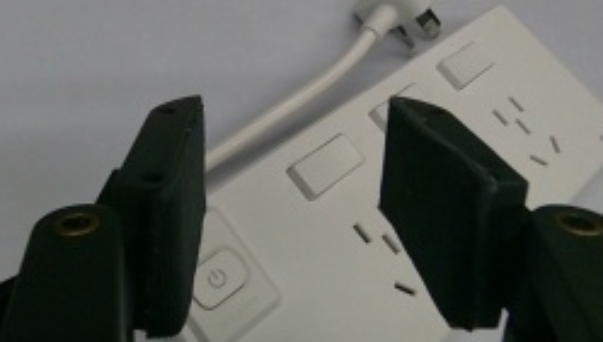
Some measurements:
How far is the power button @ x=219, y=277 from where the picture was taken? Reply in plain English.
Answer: Around 16.4 centimeters.
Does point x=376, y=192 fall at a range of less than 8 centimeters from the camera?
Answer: nope
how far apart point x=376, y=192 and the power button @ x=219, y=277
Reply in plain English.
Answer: I get 6.6 centimeters.
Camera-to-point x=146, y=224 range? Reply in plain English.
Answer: 7.7 centimeters or so.
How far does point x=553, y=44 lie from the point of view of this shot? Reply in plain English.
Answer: 29.1 centimeters, roughly.
